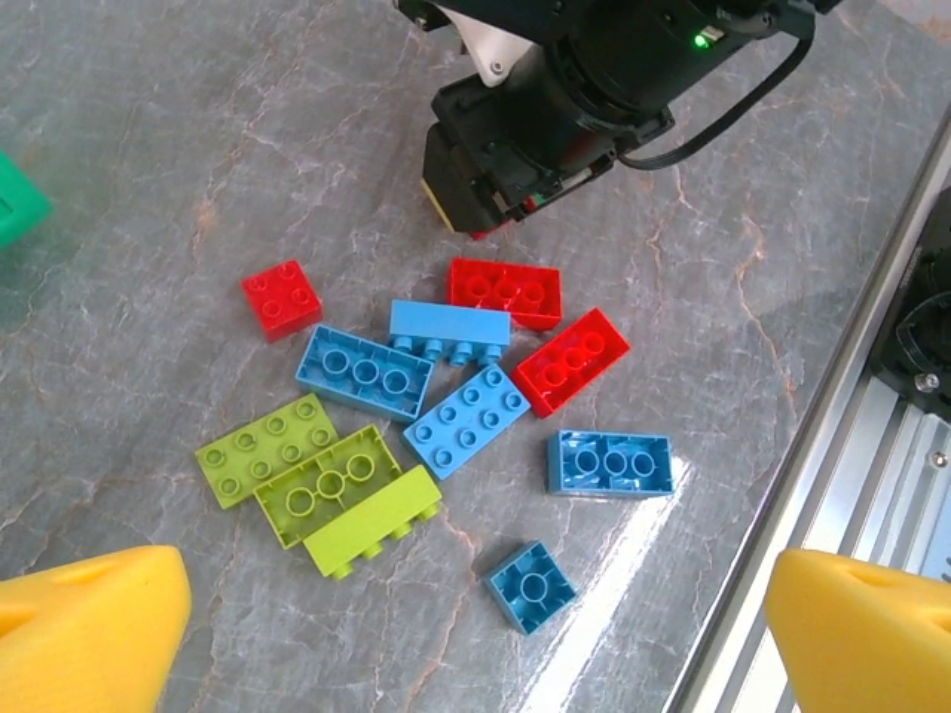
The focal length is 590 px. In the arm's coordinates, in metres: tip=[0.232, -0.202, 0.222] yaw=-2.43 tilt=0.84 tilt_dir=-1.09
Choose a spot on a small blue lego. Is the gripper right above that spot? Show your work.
Small blue lego: pixel (532, 584)
Going straight down, the gripper lands at: (378, 577)
Gap right in the image ~ 0.073 m
Gap up in the image ~ -0.004 m
Image right, in the arm's axes = (cos(yaw), sin(yaw)) = (cos(-2.43), sin(-2.43)) = (-0.757, -0.653)
Image up, in the arm's axes = (-sin(yaw), cos(yaw)) = (0.653, -0.757)
Move = gap right * image right + gap up * image up = 0.073 * (-0.757, -0.653) + (-0.004) * (0.653, -0.757) = (-0.058, -0.045) m
Target = tip + move = (0.232, -0.202) + (-0.058, -0.045) = (0.174, -0.247) m
Distance to move = sqrt((-0.058)**2 + (-0.045)**2) = 0.073 m
Lined up (within 0.02 m)? 0.073 >= 0.02, so no
